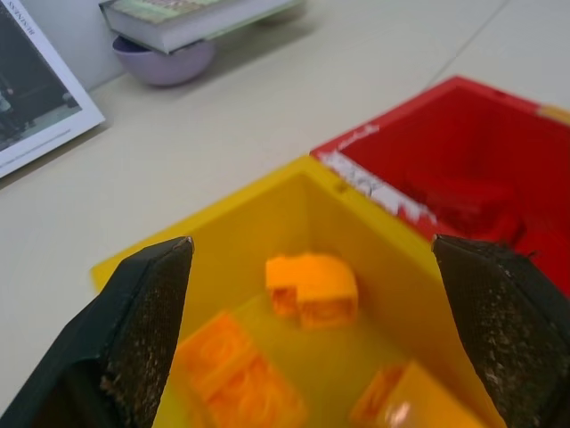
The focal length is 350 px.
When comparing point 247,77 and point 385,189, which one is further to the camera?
point 247,77

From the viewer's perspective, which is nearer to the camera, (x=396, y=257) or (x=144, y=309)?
(x=144, y=309)

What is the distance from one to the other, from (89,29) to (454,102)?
44.2 centimetres

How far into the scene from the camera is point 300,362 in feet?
0.586

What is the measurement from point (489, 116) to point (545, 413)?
192 millimetres

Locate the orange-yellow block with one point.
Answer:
(312, 288)

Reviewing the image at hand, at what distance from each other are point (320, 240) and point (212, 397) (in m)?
0.095

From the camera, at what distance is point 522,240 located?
207 mm

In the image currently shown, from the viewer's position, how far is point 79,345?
0.057 meters

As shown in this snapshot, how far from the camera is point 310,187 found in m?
0.180

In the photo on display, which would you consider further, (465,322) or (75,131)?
(75,131)

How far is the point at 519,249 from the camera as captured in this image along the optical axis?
0.202 m

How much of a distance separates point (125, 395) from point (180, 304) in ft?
0.101

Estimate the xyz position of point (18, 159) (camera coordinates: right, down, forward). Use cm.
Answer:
(-27.3, -5.7, 35.5)

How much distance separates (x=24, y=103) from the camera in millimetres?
356

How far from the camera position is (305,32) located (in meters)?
0.502

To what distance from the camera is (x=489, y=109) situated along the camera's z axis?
0.208m

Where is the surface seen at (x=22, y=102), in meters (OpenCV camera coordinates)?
(-0.268, -0.115, 0.355)
